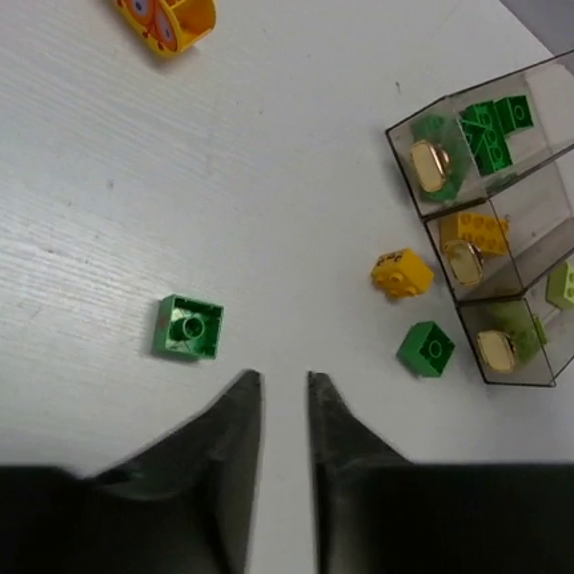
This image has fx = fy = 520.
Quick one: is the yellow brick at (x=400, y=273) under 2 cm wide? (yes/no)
no
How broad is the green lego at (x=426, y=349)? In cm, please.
3.9 cm
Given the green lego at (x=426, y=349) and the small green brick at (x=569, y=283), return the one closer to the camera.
the green lego
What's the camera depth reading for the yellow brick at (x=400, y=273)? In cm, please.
38.1 cm
